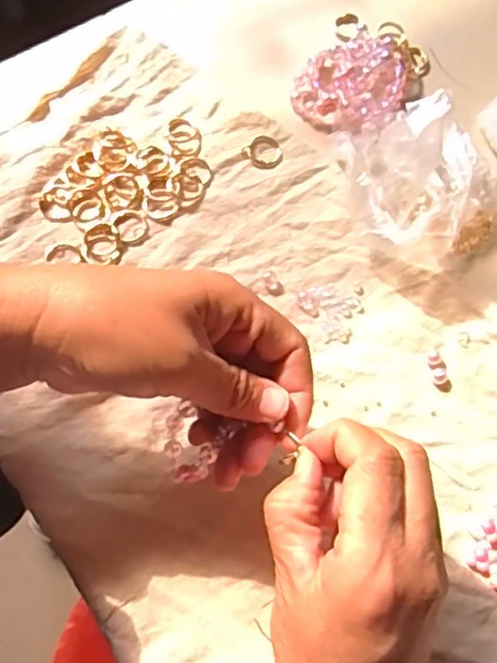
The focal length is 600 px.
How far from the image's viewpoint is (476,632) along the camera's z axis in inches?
11.89

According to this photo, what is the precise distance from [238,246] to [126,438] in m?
0.136

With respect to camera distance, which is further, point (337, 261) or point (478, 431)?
point (337, 261)

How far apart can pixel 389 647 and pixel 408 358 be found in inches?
7.00

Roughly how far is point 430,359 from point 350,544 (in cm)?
16.2

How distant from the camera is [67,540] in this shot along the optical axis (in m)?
0.318

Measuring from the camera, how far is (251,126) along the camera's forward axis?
412 millimetres

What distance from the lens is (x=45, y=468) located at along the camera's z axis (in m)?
0.328

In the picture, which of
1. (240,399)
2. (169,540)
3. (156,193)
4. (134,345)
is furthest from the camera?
(156,193)

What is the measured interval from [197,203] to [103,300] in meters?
0.169

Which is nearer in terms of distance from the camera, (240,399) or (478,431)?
(240,399)

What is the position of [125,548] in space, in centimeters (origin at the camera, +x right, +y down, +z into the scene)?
(-6.5, 11.5, 31.6)

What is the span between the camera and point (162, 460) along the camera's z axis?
0.333 m

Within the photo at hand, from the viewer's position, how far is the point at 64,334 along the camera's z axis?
23.4 centimetres

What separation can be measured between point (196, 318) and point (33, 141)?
215 millimetres

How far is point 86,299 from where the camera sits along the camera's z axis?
0.781 feet

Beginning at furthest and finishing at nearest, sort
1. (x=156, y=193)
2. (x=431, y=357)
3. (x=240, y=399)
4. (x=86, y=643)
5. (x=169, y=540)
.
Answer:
(x=86, y=643) → (x=156, y=193) → (x=431, y=357) → (x=169, y=540) → (x=240, y=399)

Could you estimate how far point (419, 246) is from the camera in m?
0.351

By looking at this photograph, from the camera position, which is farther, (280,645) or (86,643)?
(86,643)

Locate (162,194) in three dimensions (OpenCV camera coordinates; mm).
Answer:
(-54, -87, 392)

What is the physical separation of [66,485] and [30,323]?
5.00 inches

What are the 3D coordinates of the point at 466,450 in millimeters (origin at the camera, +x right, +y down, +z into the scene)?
(124, 68, 336)

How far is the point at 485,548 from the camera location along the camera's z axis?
31.3 centimetres
